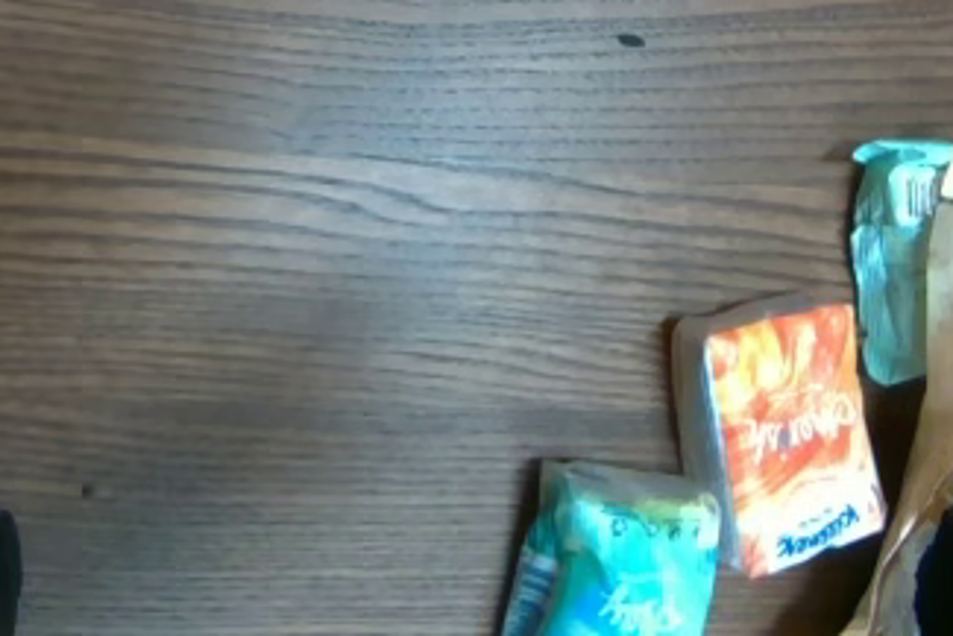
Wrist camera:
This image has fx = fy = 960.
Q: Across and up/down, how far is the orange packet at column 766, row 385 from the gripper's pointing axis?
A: To center the orange packet at column 766, row 385 on the tool axis, the gripper moves 8.9 cm to the right and 9.5 cm down.
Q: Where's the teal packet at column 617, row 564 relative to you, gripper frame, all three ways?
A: That's 4.3 cm to the right, 12.6 cm down and 11.8 cm forward.
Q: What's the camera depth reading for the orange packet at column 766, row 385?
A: I'd say 27.6 cm.
